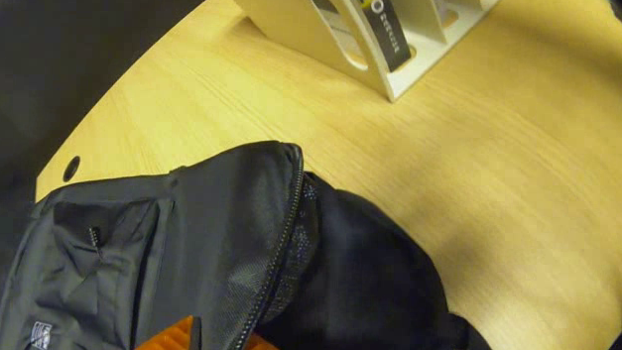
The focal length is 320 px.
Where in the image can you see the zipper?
(268,283)

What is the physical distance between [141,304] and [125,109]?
411mm

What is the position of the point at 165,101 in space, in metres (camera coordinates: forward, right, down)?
(0.416, -0.204, -0.127)

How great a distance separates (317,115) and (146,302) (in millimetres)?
235

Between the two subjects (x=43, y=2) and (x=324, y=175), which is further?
(x=43, y=2)

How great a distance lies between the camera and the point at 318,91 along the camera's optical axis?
1.003 feet

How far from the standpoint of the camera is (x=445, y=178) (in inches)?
8.66

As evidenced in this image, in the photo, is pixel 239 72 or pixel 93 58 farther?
pixel 93 58

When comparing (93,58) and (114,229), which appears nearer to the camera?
(114,229)

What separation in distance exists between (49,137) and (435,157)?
0.697 metres

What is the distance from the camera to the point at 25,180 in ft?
1.669

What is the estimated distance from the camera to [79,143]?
491 millimetres

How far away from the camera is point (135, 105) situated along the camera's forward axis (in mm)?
454

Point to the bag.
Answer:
(165,252)

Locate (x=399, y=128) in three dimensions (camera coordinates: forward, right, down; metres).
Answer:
(0.254, 0.075, -0.043)

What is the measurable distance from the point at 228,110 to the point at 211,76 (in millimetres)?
92

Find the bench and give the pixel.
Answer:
[522,164]

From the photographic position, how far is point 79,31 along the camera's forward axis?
1.353 ft

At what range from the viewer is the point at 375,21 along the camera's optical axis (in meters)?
0.217

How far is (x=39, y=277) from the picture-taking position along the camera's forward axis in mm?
221
